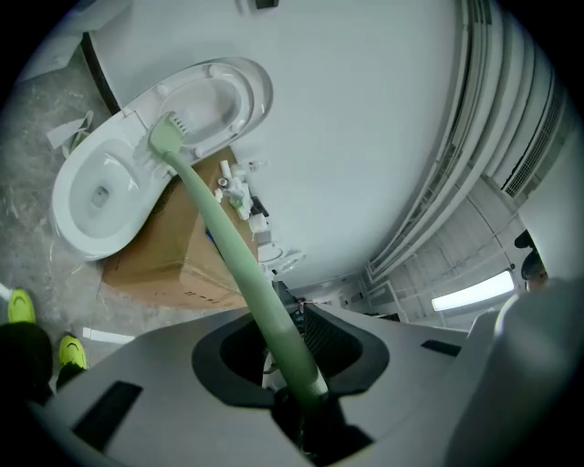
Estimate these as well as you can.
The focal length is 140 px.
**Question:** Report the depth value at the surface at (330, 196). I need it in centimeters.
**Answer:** 123.7 centimetres

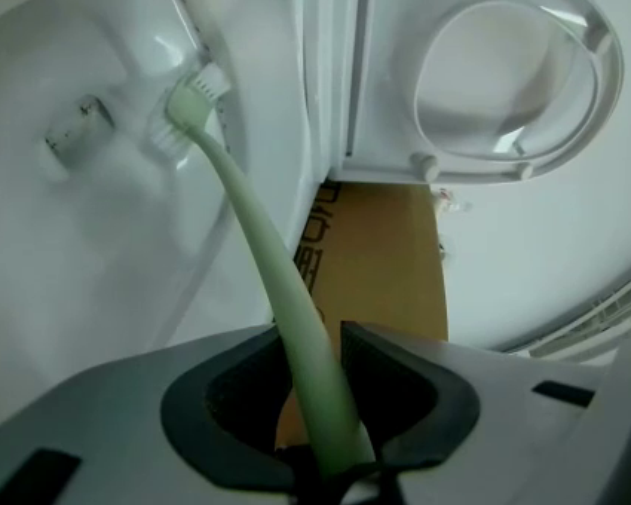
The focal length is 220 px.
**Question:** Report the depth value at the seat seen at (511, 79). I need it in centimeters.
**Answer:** 22.5 centimetres

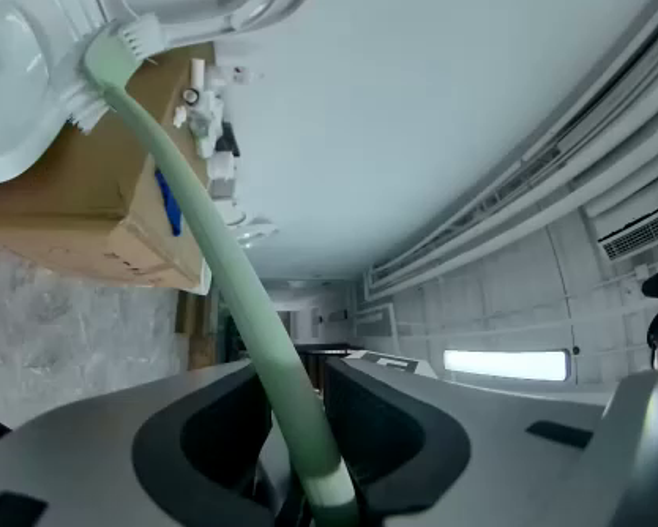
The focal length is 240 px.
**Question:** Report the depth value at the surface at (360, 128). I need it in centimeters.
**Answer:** 115.6 centimetres

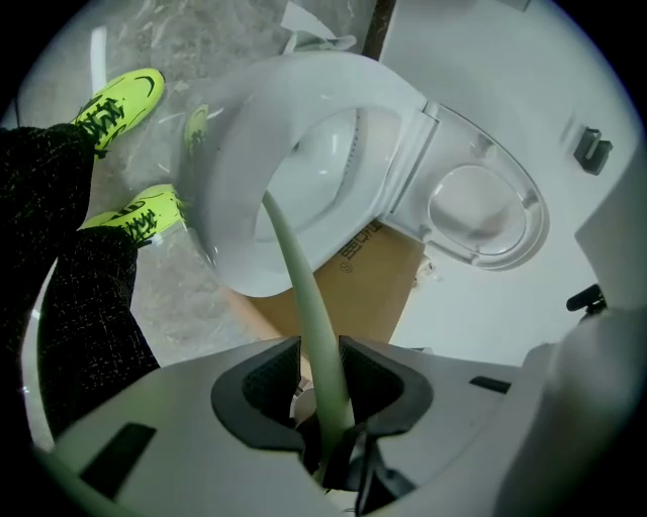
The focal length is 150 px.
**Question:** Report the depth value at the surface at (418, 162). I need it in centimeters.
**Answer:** 33.9 centimetres

